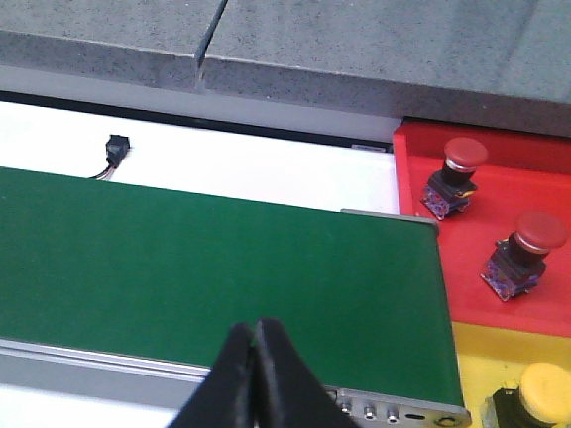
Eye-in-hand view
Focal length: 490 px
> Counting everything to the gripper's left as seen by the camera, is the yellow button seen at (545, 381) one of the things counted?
no
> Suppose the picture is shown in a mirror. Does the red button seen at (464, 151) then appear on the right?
no
